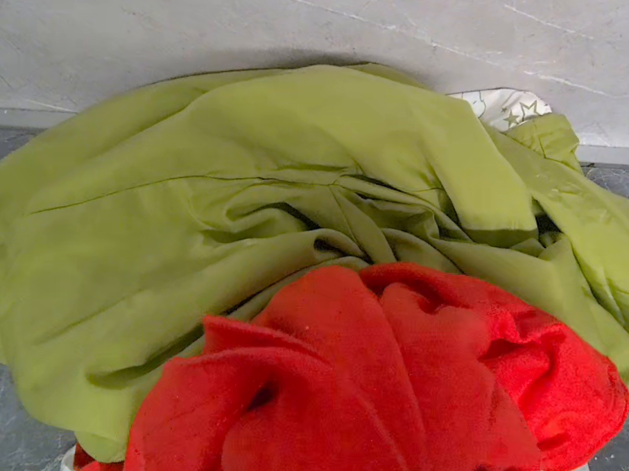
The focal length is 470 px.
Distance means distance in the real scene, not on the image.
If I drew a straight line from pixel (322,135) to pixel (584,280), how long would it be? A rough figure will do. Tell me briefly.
About 22 cm, straight-line.

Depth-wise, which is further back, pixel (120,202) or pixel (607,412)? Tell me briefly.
That's pixel (120,202).

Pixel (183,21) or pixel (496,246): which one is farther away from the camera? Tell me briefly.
Pixel (183,21) lies farther out.

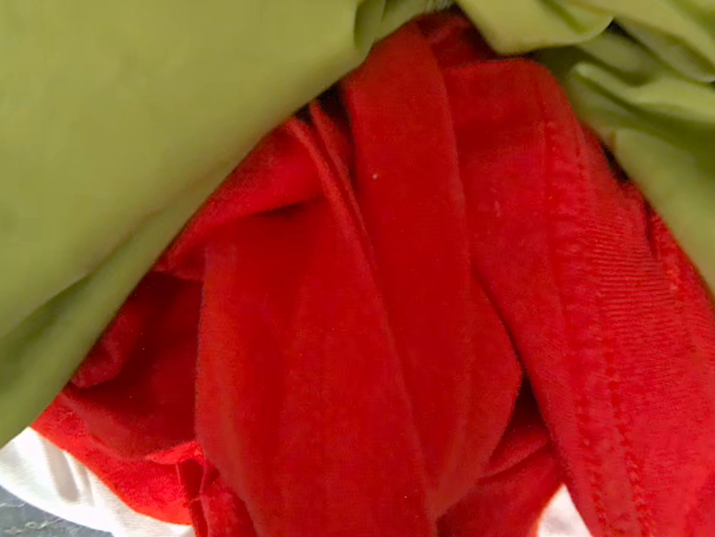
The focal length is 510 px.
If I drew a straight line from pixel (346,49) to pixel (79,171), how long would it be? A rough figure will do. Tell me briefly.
About 6 cm, straight-line.

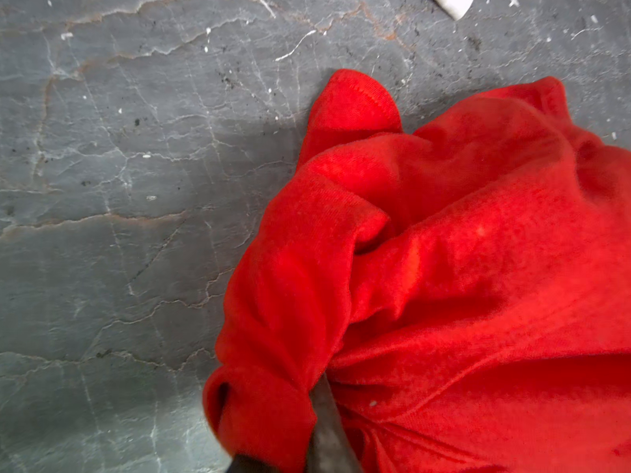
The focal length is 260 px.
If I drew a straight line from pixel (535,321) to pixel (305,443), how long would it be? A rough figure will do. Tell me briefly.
About 7 cm, straight-line.

